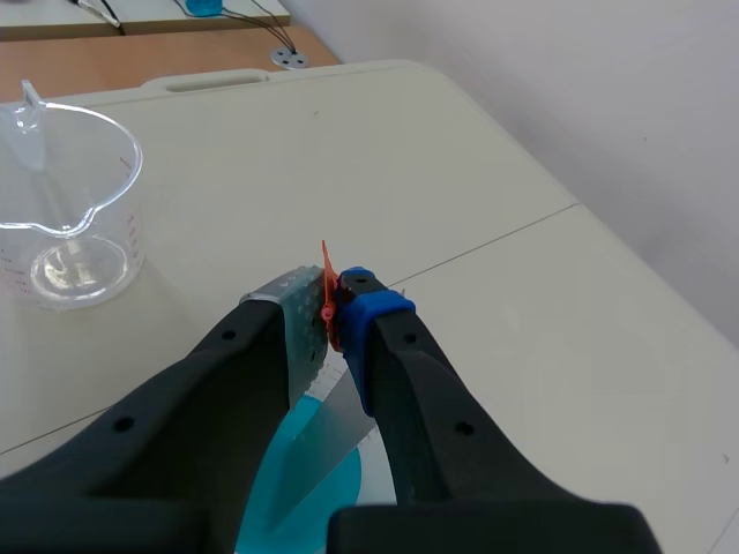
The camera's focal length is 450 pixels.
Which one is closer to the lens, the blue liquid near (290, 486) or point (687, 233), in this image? the blue liquid near (290, 486)
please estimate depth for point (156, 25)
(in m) 0.823 m
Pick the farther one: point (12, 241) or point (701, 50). point (701, 50)
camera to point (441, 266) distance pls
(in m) 0.358 m
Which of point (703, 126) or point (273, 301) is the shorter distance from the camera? point (273, 301)
